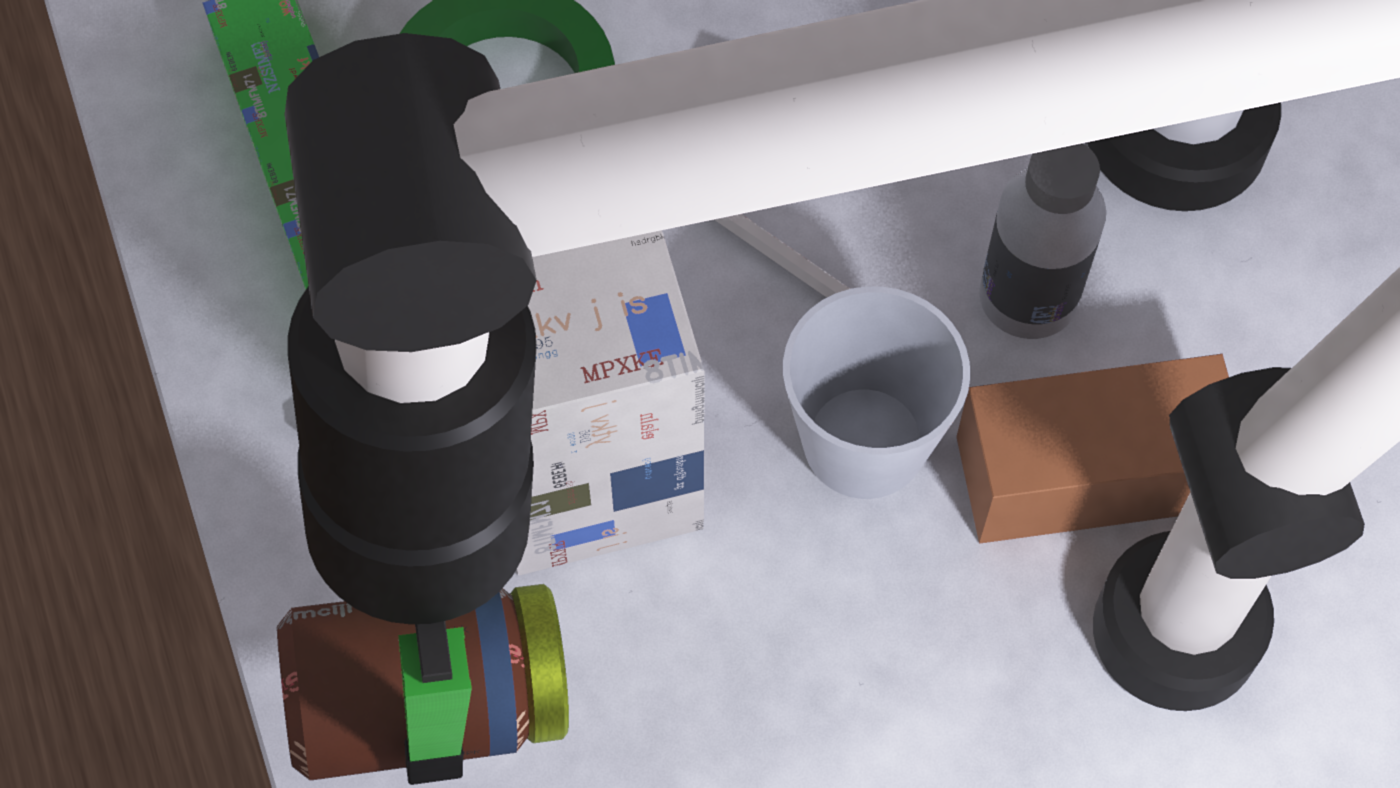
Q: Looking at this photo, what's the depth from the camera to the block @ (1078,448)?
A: Roughly 38.4 inches.
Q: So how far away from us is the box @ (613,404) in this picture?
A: Around 34.5 inches.
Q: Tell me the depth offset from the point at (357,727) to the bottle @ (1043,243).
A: The bottle @ (1043,243) sits 6.3 inches further back.
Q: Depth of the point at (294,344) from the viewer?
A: 24.9 inches, roughly.
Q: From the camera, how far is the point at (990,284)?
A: The point at (990,284) sits about 40.9 inches away.
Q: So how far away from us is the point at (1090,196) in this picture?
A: It's roughly 38.1 inches from the lens.
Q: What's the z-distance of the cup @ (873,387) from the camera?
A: That's 40.9 inches.
